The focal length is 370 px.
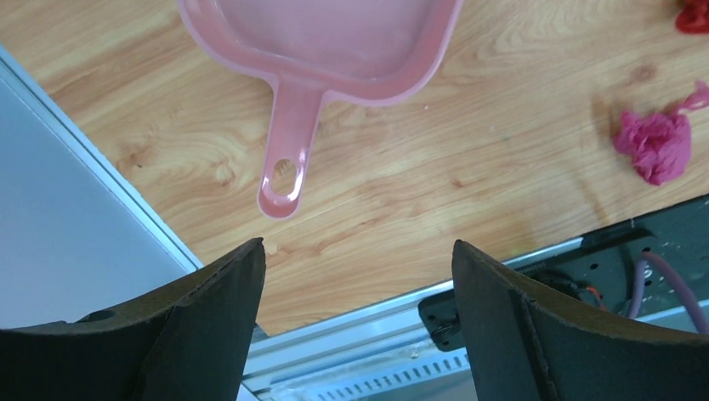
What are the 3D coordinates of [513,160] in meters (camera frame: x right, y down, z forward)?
(0.112, -0.028, 0.256)

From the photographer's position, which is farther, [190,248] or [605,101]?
[190,248]

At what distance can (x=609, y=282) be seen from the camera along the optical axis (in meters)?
0.310

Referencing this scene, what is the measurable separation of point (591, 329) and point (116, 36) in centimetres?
26.3

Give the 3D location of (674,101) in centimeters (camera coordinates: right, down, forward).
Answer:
(20.8, -6.4, 23.2)

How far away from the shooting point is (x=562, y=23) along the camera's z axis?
0.209 metres

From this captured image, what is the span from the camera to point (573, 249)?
0.298 m

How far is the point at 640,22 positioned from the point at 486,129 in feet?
0.335

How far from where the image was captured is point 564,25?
0.210 m

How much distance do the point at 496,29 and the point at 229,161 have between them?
0.190 metres

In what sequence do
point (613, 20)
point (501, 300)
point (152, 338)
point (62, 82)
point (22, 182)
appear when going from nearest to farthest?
point (152, 338) → point (501, 300) → point (613, 20) → point (62, 82) → point (22, 182)

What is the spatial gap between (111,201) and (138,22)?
6.18 inches

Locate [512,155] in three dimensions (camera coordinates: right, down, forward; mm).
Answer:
(110, -31, 254)

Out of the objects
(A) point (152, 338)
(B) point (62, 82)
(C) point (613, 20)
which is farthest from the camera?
(B) point (62, 82)

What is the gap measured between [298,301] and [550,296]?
0.883 feet

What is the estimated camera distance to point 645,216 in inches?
10.99

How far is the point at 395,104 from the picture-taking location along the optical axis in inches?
9.29

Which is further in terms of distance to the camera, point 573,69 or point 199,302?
point 573,69

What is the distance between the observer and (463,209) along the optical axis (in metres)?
0.278

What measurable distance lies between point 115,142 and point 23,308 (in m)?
0.116

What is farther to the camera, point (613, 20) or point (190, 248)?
point (190, 248)

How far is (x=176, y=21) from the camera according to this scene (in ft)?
0.693

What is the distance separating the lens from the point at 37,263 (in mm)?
244
